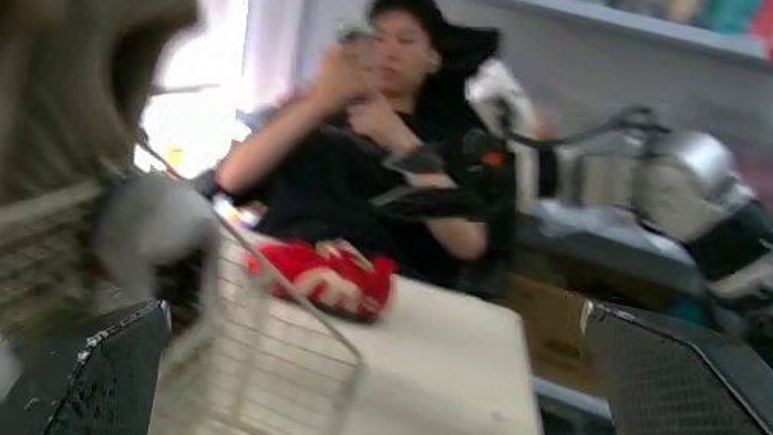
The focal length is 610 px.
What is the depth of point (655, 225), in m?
0.428
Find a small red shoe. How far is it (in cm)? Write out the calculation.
Location: (346, 285)
Edges: (313, 304), (337, 241)
Apparent span = sqrt((337 - 313)^2 + (304 - 241)^2) = 67 px
True span ≈ 7.1 cm
Depth = focal length * true span / apparent span = 610 * 7.1 / 67 = 64.6 cm
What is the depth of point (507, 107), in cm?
46.3
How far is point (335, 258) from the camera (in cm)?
63.0
